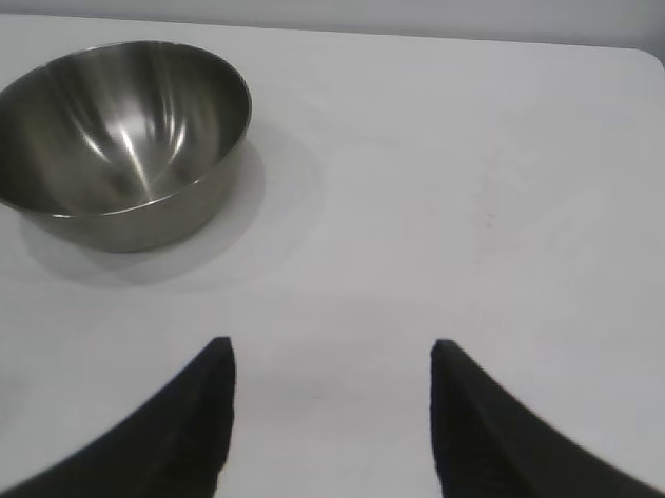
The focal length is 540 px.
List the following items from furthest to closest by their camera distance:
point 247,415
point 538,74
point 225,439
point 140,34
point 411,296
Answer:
point 140,34, point 538,74, point 411,296, point 247,415, point 225,439

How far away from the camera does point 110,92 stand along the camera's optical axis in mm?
489

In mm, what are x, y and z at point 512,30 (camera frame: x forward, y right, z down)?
(672, 225, -274)

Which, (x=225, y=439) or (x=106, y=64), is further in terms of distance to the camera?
(x=106, y=64)

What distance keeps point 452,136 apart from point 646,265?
0.201 m

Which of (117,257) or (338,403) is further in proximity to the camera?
(117,257)

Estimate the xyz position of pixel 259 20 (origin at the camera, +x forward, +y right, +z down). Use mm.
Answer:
(719, -97, -306)

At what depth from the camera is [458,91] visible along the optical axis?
566 millimetres

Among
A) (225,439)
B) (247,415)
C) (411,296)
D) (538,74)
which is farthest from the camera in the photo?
(538,74)

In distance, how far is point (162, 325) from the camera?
1.274 feet

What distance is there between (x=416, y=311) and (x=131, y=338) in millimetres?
202

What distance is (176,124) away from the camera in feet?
1.647

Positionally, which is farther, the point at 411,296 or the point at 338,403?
the point at 411,296

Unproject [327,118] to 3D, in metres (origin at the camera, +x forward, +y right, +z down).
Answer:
(0.541, -0.005, -0.132)

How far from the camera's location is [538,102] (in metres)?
0.547

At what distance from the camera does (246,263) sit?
1.386 feet

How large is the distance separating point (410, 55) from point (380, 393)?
1.362 ft

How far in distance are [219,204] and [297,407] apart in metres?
0.175

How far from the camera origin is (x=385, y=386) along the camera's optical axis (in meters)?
0.353

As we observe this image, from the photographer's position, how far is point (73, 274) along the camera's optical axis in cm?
42.1

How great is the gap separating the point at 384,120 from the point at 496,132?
10.9 cm

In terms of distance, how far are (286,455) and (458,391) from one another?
25.2cm

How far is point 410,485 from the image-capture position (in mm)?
314
